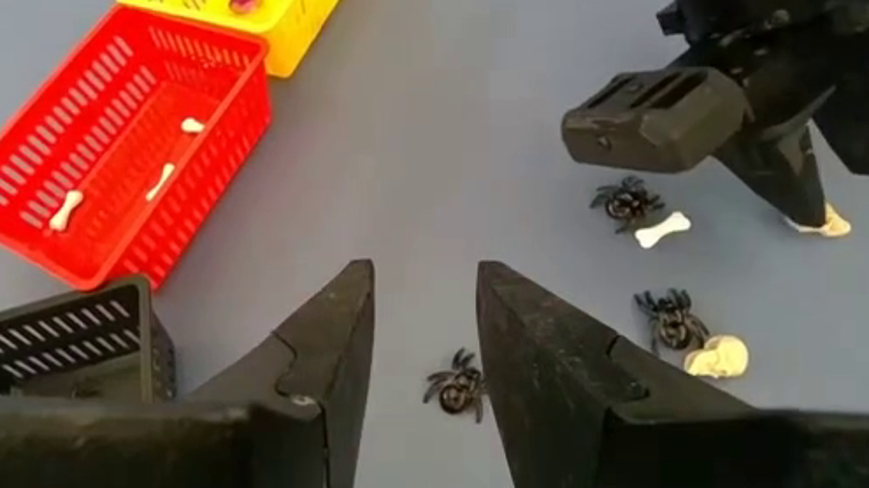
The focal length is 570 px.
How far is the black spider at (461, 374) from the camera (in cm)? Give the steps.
Real span ≈ 2.7 cm
Edge pixels: (450, 412), (468, 352)
Apparent span = √((468 - 450)² + (412 - 352)²) = 63 px
Distance from the camera = focal length × real span / apparent span = 570 × 2.7 / 63 = 24.4 cm
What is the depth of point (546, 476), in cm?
7.1
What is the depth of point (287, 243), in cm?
30.1
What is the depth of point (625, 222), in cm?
27.3
